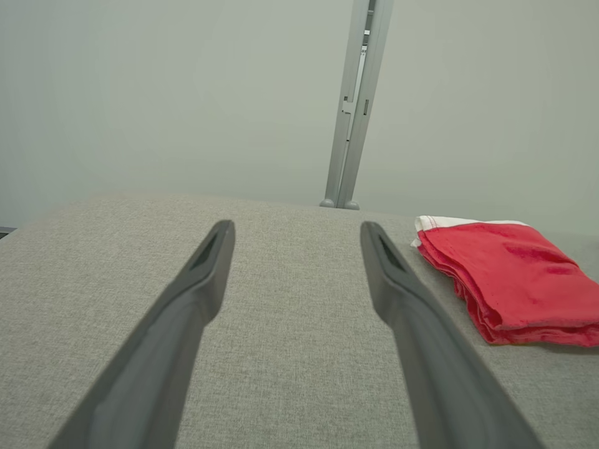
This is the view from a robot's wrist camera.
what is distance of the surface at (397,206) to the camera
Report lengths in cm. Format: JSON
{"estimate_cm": 83.7}
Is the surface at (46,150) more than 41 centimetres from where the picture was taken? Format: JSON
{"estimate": true}
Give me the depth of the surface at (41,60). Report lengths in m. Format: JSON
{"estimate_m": 0.637}
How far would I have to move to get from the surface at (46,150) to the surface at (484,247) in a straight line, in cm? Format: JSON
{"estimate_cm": 97.4}
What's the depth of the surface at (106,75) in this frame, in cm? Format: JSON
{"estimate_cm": 65.9}
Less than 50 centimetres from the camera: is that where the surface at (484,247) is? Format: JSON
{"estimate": true}
